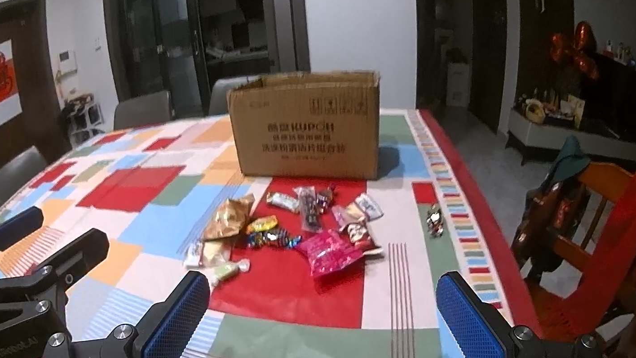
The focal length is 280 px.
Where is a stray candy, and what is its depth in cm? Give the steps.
Position in the image: (369, 208)
Opposite edges: (359, 195), (378, 218)
Size in the image = sqrt((378 - 359)^2 + (218 - 195)^2) = 30 px
Real size ≈ 4.1 cm
Depth = focal length * real size / size in the image = 280 * 4.1 / 30 = 38.3 cm
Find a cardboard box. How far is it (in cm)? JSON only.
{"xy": [295, 124], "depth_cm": 39.9}
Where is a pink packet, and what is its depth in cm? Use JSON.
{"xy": [327, 252], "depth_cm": 27.2}
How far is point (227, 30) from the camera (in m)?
3.447
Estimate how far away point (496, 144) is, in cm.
224.6
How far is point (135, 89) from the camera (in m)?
1.738
